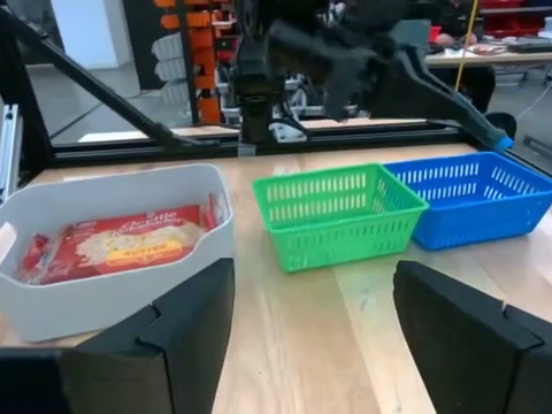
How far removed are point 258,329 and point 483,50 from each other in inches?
98.12

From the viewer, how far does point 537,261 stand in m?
0.353

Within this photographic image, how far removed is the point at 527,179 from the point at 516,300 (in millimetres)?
159

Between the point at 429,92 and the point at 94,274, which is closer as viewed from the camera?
the point at 94,274

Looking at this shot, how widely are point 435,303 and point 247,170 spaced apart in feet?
1.670

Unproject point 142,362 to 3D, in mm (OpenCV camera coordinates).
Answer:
(-19, 22, 51)

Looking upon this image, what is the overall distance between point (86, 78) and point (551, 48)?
2.557 meters

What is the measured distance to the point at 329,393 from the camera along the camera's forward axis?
0.801ft

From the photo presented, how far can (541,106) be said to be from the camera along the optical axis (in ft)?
11.455

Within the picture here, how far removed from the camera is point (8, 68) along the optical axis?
0.537 meters

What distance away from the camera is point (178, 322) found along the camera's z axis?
6.6 cm

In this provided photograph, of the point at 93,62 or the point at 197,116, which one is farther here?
the point at 93,62

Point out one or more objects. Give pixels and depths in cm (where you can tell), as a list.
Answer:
- green basket (338, 213)
- white bin (101, 258): 30.6 cm

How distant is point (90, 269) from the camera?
295 mm

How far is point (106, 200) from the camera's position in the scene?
1.233 ft

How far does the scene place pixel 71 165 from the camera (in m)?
0.617

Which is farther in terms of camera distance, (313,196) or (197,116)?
(197,116)

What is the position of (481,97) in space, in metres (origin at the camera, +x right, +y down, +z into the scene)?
(1.371, -0.734, 2.456)
